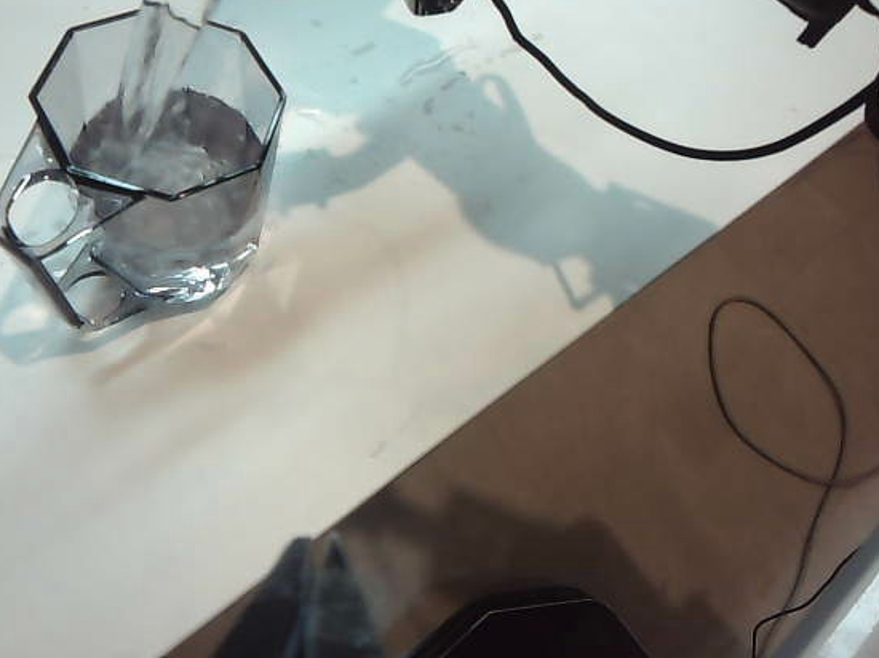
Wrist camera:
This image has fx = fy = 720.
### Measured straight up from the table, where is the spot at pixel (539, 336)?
About 0.0 cm

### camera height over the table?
About 30.1 cm

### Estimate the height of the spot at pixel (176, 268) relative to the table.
About 3.4 cm

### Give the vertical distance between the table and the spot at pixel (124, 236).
About 6.7 cm

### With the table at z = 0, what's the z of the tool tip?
About 20.0 cm

